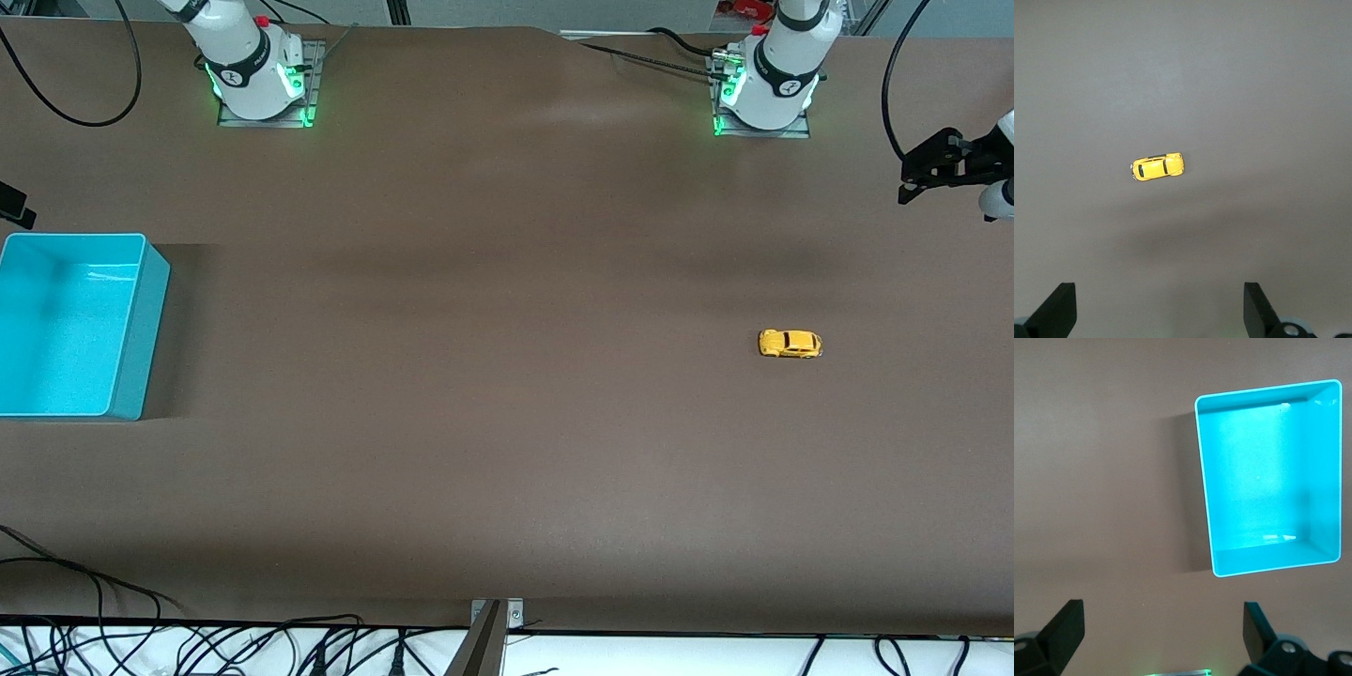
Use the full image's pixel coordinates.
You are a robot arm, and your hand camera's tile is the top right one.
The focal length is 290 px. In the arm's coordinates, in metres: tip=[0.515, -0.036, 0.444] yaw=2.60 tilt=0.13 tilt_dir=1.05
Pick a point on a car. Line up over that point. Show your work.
Car: pixel (1157, 166)
Going straight down, the gripper lands at: (1173, 164)
Offset right in the picture ≈ -0.032 m
Offset up in the picture ≈ -0.003 m
Picture right, in the arm's axes = (cos(yaw), sin(yaw)) = (cos(2.60), sin(2.60)) = (-0.857, 0.516)
Picture up, in the arm's axes = (-sin(yaw), cos(yaw)) = (-0.516, -0.857)
Move = offset right × picture right + offset up × picture up = -0.032 × (-0.857, 0.516) + (-0.003) × (-0.516, -0.857) = (0.029, -0.014) m
Goal = tip + move = (0.515, -0.036) + (0.029, -0.014) = (0.544, -0.050) m
Length of the move = √(0.029² + (-0.014)²) = 0.032 m
Lined up before moving (within 0.02 m)? 0.032 ≥ 0.02, so no
